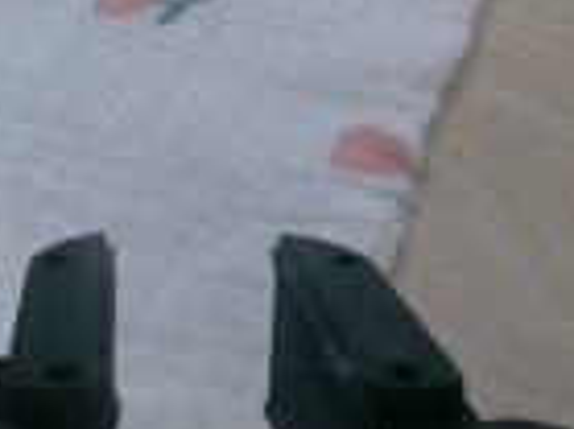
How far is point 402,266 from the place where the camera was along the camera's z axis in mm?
174

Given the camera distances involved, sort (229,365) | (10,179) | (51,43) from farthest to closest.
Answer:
(51,43)
(10,179)
(229,365)

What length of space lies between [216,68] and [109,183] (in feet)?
0.129

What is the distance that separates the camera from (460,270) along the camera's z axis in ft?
0.570

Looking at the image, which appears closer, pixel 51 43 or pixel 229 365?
pixel 229 365

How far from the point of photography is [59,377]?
0.075 meters

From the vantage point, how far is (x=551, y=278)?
0.173m

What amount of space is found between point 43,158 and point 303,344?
0.116m

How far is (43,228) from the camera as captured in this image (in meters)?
0.179

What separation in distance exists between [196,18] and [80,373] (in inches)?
6.06

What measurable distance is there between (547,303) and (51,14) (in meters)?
0.131

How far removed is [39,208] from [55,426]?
116 mm

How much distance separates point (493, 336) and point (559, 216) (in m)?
0.030

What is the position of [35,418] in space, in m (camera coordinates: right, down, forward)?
(-0.021, 0.017, 0.071)

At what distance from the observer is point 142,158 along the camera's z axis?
18.9 centimetres

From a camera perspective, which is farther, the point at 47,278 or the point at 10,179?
the point at 10,179

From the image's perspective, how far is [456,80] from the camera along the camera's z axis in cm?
20.3

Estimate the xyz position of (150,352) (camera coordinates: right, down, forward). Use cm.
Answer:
(-2.5, 2.5, 16.2)

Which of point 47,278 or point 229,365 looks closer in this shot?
point 47,278

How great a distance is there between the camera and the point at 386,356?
0.260 ft

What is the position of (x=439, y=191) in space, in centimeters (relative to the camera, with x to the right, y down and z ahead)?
(2.9, -0.4, 18.5)

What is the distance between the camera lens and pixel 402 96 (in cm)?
20.0

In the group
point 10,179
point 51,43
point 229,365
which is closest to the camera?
point 229,365
